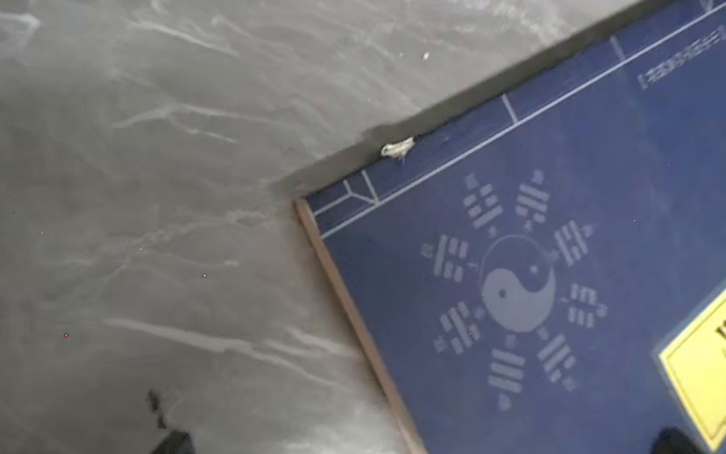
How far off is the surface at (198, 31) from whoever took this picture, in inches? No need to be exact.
Its depth is about 6 inches.
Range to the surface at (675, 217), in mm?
That's 186 millimetres.
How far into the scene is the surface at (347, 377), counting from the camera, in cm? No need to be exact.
Looks like 16 centimetres.
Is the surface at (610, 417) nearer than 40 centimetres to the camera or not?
yes
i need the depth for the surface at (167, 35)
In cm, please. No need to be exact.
That's 15 centimetres.
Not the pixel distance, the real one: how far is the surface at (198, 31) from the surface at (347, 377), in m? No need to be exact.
Around 0.09 metres.
